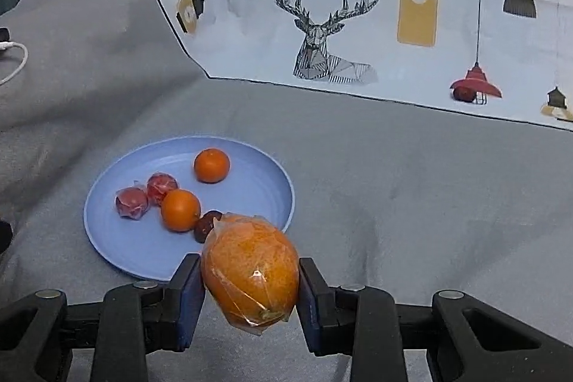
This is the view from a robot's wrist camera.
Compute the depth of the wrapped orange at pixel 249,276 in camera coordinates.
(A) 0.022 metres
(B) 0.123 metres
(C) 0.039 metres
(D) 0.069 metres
B
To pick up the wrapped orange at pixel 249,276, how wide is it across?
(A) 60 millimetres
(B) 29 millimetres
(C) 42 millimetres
B
